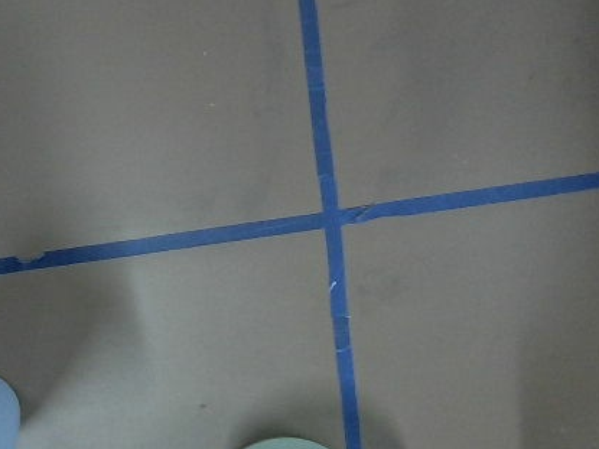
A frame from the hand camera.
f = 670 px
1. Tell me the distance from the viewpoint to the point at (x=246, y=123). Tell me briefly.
The point at (x=246, y=123) has a depth from the camera of 15.2 in.
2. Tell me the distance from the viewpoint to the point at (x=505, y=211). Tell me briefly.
The point at (x=505, y=211) has a depth from the camera of 16.3 in.
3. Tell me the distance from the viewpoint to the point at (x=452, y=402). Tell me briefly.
The point at (x=452, y=402) has a depth from the camera of 17.1 in.
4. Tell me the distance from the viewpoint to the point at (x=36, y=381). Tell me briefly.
The point at (x=36, y=381) has a depth from the camera of 15.9 in.
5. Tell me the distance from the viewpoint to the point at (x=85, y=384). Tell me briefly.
The point at (x=85, y=384) has a depth from the camera of 16.0 in.
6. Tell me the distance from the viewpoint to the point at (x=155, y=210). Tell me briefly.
The point at (x=155, y=210) has a depth from the camera of 15.4 in.
